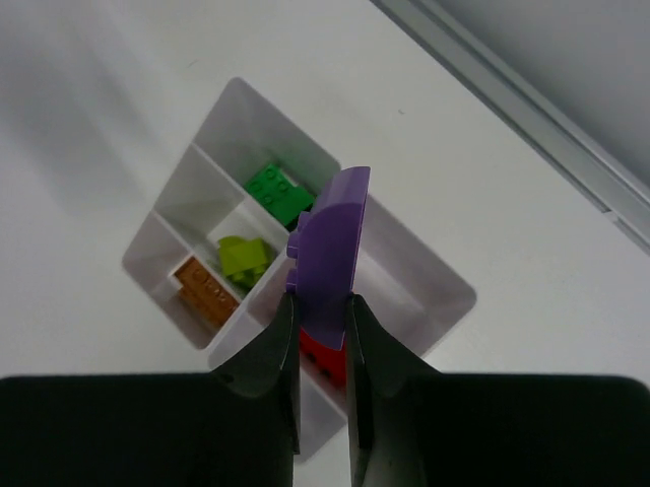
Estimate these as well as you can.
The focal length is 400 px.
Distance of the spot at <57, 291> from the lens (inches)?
13.9 in
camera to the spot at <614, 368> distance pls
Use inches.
12.3 in
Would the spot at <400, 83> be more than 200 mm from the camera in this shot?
yep
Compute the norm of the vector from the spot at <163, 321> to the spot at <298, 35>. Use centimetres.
30.3 cm
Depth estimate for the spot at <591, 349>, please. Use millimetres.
317 mm
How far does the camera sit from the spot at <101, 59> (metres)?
0.405 m
